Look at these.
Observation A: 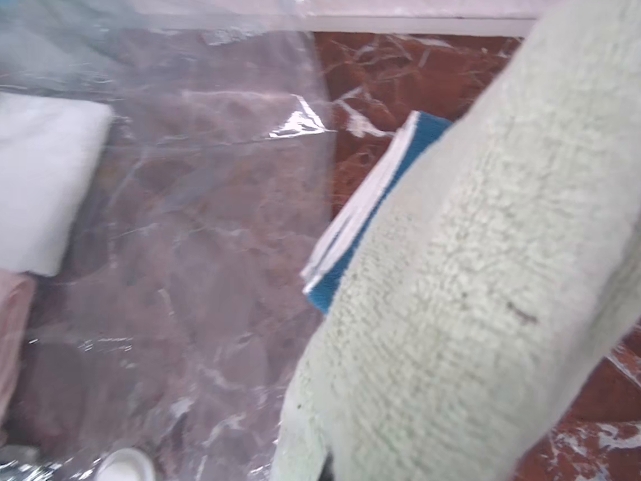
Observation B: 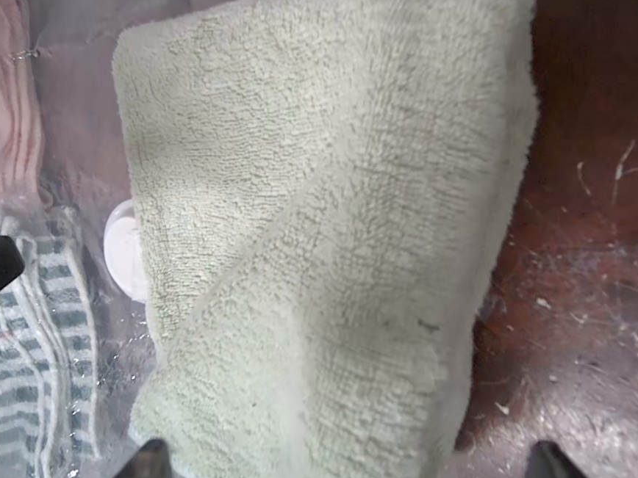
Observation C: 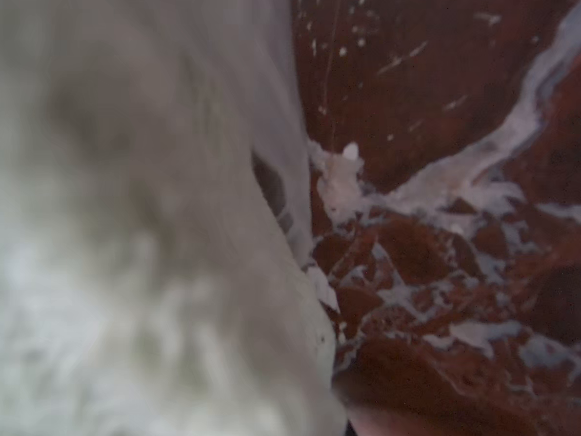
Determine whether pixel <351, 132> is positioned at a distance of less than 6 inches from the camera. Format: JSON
{"estimate": true}
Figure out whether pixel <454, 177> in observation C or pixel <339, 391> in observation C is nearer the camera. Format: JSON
{"estimate": "pixel <454, 177> in observation C"}
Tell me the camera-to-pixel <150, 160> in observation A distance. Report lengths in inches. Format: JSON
{"estimate_in": 17}
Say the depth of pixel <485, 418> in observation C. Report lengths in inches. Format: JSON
{"estimate_in": 4}
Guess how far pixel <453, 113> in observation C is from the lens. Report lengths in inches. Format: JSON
{"estimate_in": 4}
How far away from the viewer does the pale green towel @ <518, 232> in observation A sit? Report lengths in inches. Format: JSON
{"estimate_in": 2}
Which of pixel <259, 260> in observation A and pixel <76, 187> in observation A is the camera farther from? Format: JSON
{"estimate": "pixel <76, 187> in observation A"}
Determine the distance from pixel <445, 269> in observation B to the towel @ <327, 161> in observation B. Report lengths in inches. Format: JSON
{"estimate_in": 2}
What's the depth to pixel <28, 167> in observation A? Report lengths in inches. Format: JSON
{"estimate_in": 17}
